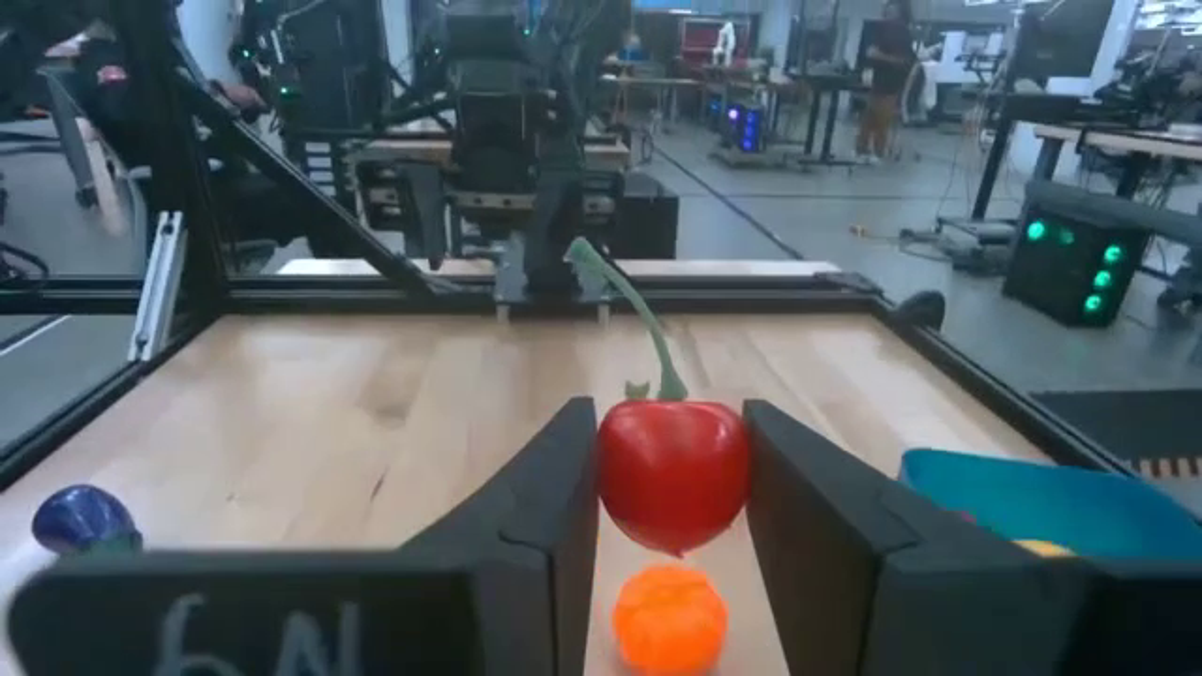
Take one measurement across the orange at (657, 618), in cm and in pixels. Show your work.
Physical size ≈ 5.3 cm
Endpoints: (611, 618), (727, 618)
Size in the image = 727 - 611 = 116 px
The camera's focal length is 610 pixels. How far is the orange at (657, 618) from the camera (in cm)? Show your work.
Depth = focal length * physical size / size in the image = 610 * 5.3 / 116 = 27.9 cm
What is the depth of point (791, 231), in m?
3.885
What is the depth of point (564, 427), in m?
0.091
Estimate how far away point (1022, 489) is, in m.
0.328
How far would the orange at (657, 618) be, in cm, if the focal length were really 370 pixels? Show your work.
Depth = focal length * physical size / size in the image = 370 * 5.3 / 116 = 16.9 cm
